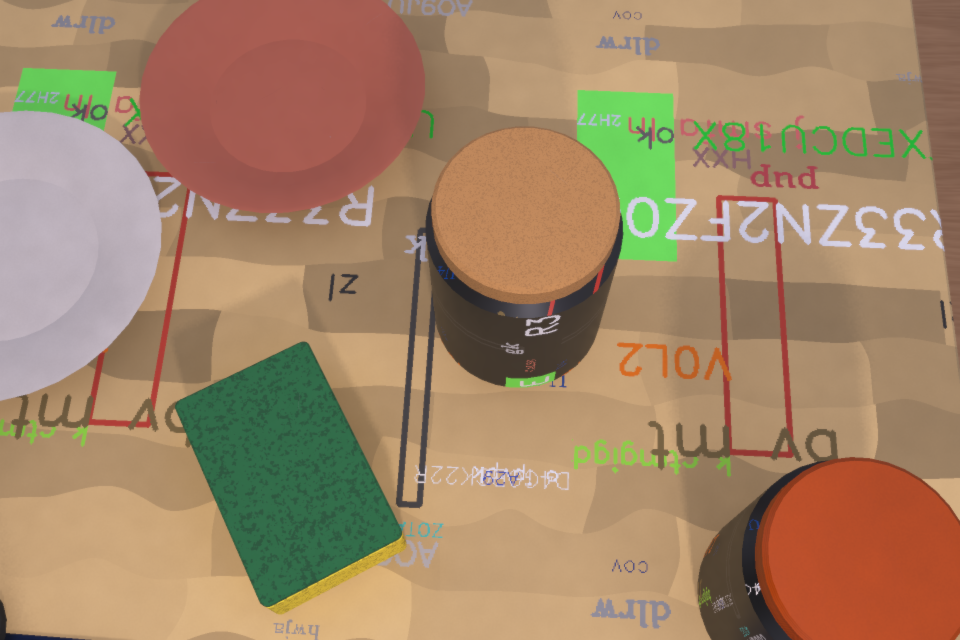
**i need the depth for the sponge at [289, 478]
A) 10in
B) 37in
C) 19in**
C

**i need the depth for the jar at [522, 254]
A) 10in
B) 17in**
B

**i need the depth for the plate at [281, 99]
A) 24in
B) 39in
C) 15in**
A

